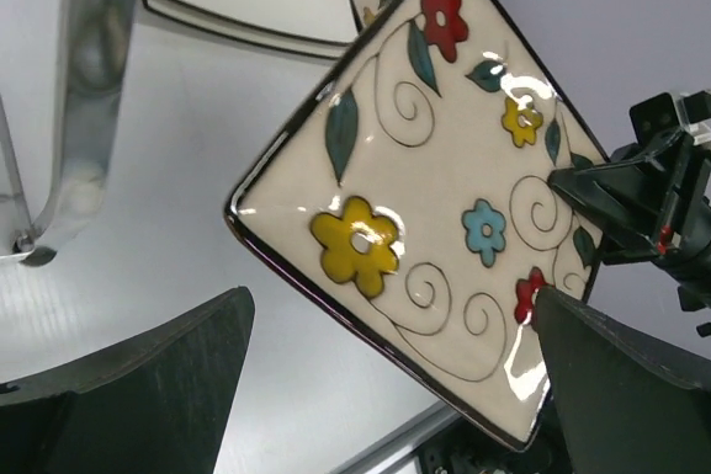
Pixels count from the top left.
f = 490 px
Operator: In which direction and by how much should the end effector translate sideways to align with the plate @ (401, 203)?
Robot: Right by 0.4 centimetres.
Operator: In gripper-forward terms, how far away is the plate @ (401, 203) from the tips?
Robot: 8.6 centimetres.
